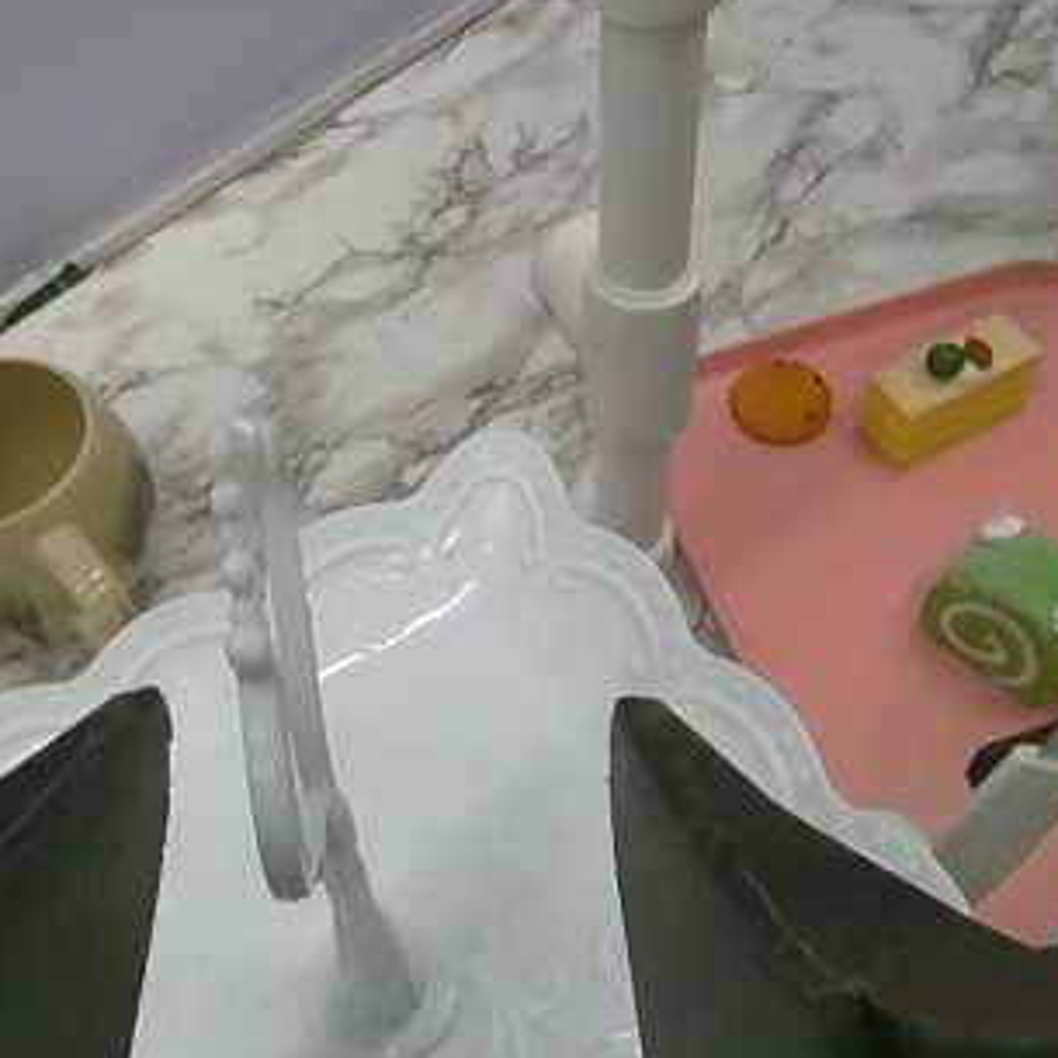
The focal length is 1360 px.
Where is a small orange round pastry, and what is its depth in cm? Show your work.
Position in the image: (778, 400)
Edge pixels: (730, 400), (830, 400)
Span in the image = 830 - 730 = 100 px
Real span: about 4.1 cm
Distance = focal length * real span / span in the image = 1360 * 4.1 / 100 = 55.8 cm
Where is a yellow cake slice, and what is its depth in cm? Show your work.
Position in the image: (973, 379)
Edge pixels: (864, 432), (1034, 347)
Span in the image = sqrt((1034 - 864)^2 + (432 - 347)^2) = 190 px
Real span: about 7.2 cm
Distance = focal length * real span / span in the image = 1360 * 7.2 / 190 = 51.5 cm
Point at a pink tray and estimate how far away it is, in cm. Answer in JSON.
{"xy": [820, 539], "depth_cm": 53.2}
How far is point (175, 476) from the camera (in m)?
0.59
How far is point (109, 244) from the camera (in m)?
0.68
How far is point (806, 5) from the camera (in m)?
0.73
